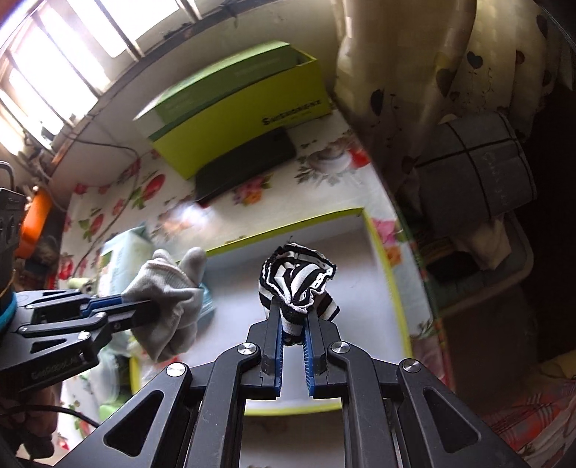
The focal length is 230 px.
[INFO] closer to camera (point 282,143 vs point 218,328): point 218,328
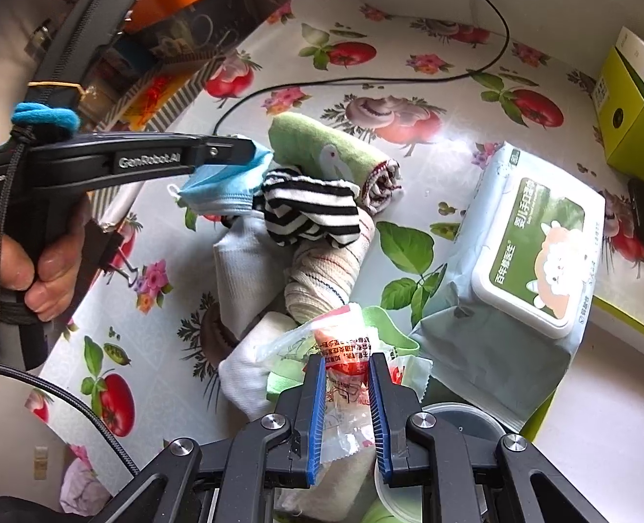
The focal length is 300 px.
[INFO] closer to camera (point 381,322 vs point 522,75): point 381,322
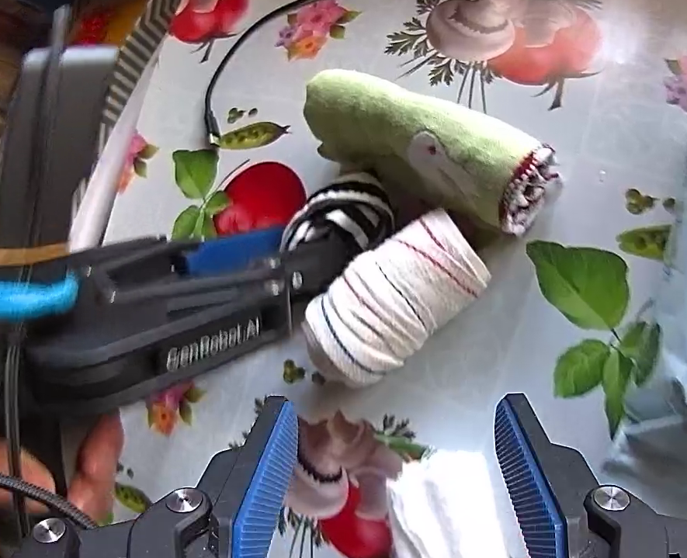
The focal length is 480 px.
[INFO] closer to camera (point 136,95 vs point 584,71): point 584,71
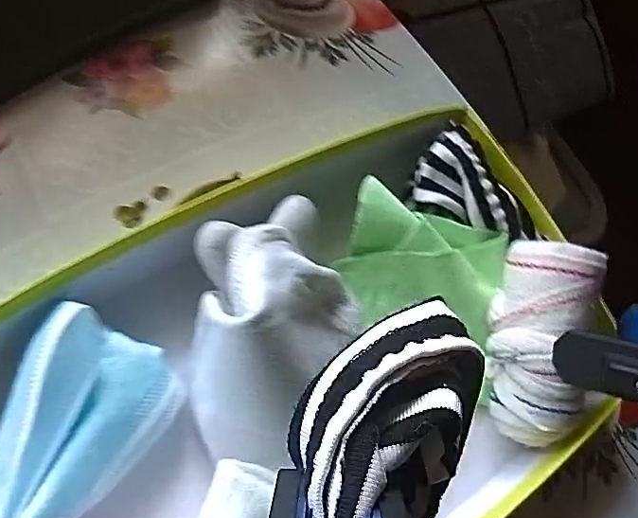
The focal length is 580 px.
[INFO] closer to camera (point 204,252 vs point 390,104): point 204,252
